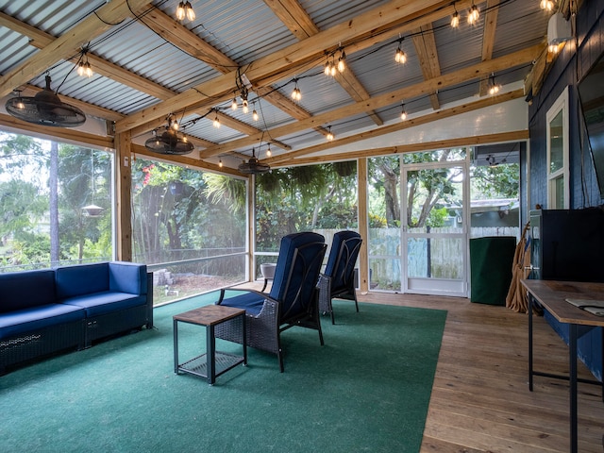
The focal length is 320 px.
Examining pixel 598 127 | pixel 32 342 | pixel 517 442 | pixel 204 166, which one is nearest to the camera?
pixel 517 442

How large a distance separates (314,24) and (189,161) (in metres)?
3.68

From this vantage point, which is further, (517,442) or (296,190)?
(296,190)

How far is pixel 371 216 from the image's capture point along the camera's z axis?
634 cm

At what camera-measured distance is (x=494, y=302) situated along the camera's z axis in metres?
5.05

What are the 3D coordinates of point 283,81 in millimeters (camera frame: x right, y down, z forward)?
(-242, -1904, 4191)

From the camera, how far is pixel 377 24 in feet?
9.91

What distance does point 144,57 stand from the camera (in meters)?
3.33

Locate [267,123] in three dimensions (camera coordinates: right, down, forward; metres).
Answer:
(-0.61, -1.84, 5.67)

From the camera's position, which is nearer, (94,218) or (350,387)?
(350,387)

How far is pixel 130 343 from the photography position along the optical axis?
3.54 m

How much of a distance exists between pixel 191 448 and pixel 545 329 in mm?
4094

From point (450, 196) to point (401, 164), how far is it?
1065 millimetres

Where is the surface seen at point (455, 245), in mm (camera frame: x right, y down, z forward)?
(2728, 344, 5672)

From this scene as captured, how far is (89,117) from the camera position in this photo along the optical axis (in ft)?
14.4

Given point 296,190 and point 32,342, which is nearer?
point 32,342

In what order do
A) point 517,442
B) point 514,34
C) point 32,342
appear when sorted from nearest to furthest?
point 517,442, point 32,342, point 514,34

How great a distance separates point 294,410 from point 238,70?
3.42 meters

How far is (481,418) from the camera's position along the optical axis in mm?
2104

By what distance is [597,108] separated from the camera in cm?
220

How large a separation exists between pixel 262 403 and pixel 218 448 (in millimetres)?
502

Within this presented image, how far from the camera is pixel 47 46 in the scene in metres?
2.88

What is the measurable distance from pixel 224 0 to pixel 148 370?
10.8 feet
